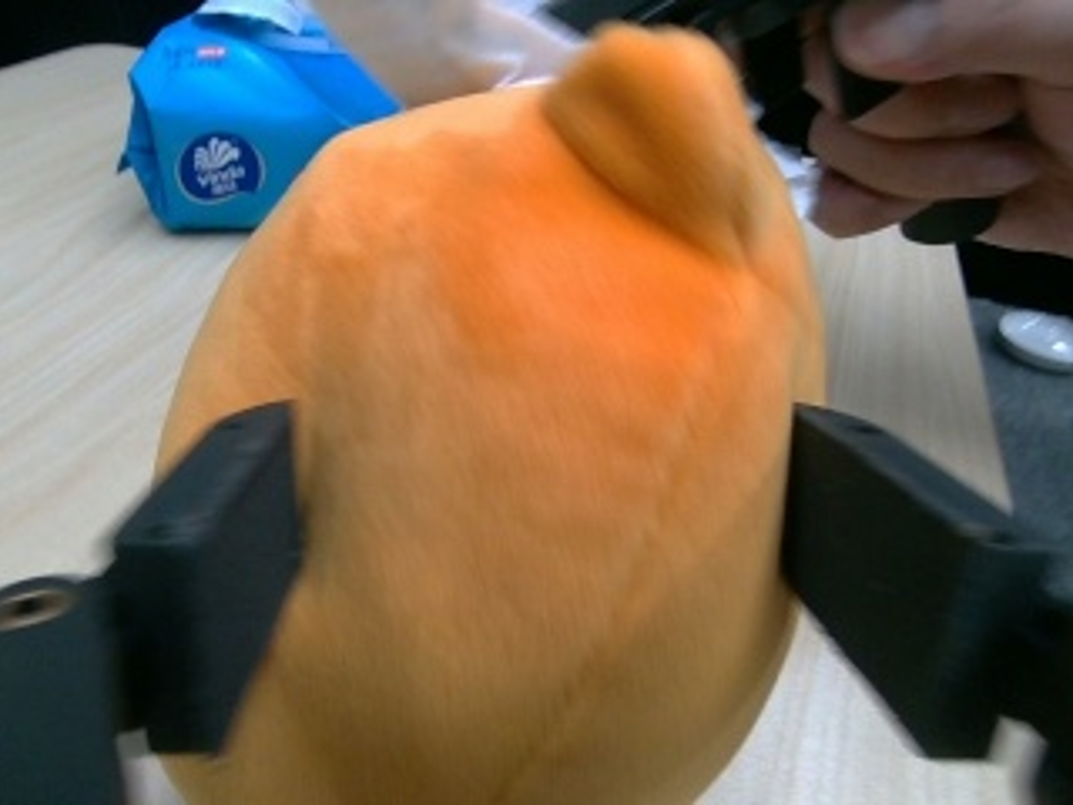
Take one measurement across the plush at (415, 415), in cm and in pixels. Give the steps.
True size ≈ 7.8 cm
Endpoints: (169, 415), (789, 415)
Size in the image = 789 - 169 = 620 px
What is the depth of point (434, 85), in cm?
13.6
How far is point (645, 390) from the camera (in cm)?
7.8
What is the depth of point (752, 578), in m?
0.085
